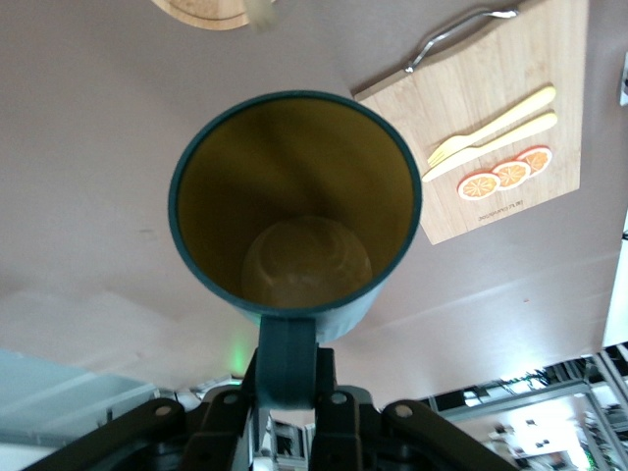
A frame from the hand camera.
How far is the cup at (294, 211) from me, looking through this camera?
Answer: 0.208 metres
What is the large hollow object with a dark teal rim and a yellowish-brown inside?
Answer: Mug
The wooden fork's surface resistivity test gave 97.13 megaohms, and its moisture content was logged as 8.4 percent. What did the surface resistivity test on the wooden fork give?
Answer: The test gave 97.13 megaohms.
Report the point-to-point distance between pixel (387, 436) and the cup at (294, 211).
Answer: 0.128 metres
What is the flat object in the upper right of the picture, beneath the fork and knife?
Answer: A wooden cutting board
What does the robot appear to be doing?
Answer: Gripping something by its handle
